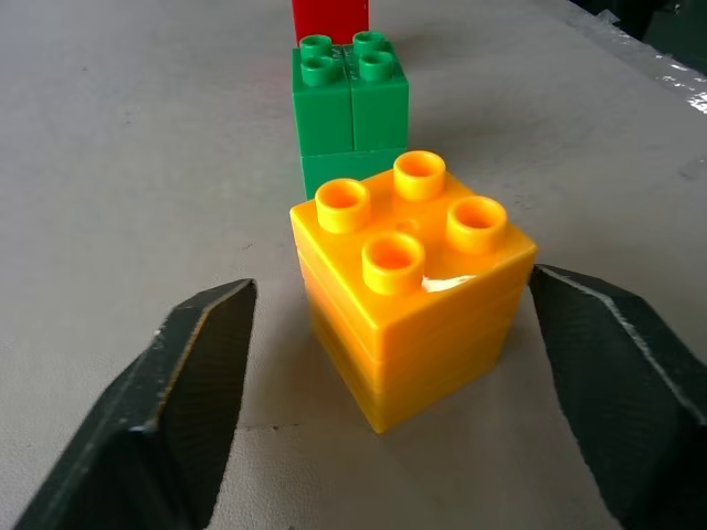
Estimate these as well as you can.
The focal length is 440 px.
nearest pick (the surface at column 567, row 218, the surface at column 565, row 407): surface at column 565, row 407
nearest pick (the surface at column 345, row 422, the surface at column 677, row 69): surface at column 345, row 422
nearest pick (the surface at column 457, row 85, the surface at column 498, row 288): surface at column 498, row 288
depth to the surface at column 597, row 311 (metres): 0.075
